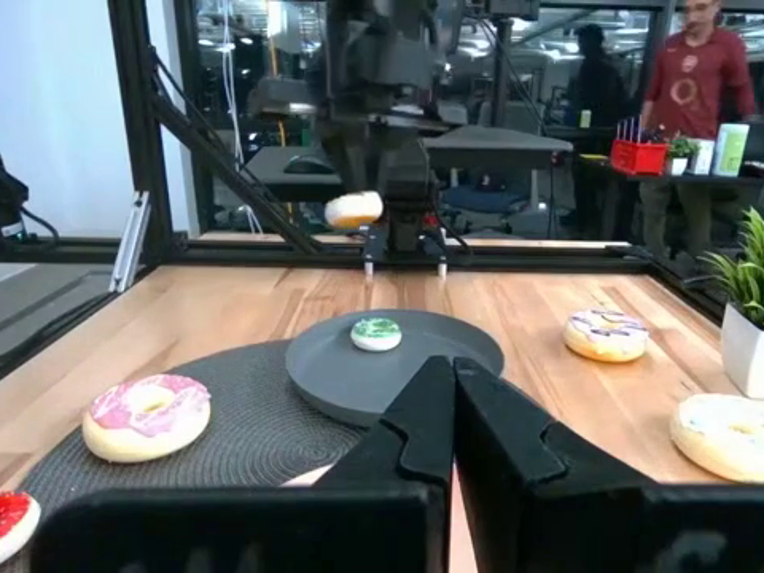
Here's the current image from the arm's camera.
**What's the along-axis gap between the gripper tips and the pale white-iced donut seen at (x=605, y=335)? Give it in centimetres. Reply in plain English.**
Along the gripper's pointing direction, the pale white-iced donut seen at (x=605, y=335) lies ahead of the fingertips by 36.6 cm.

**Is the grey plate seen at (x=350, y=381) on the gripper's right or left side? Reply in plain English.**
Aligning the TCP with the grey plate seen at (x=350, y=381) requires a shift to the left.

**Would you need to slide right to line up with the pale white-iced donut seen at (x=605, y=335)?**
yes

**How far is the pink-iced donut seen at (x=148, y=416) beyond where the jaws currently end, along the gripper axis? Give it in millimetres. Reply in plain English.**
The fingertips would draw even with the pink-iced donut seen at (x=148, y=416) after a forward move of 208 mm.

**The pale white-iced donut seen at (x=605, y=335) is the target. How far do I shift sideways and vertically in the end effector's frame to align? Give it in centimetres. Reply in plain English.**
Aligning the claw with the pale white-iced donut seen at (x=605, y=335) in the gripper frame takes 18.6 cm right and 16.6 cm down.

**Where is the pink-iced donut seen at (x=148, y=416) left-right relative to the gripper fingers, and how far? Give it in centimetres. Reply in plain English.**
The lateral move that lines the hand up with the pink-iced donut seen at (x=148, y=416) is 18.9 cm left.

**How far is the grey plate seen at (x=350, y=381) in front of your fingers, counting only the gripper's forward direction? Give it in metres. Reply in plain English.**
The approach-axis offset between the TCP and the grey plate seen at (x=350, y=381) is 0.297 m.

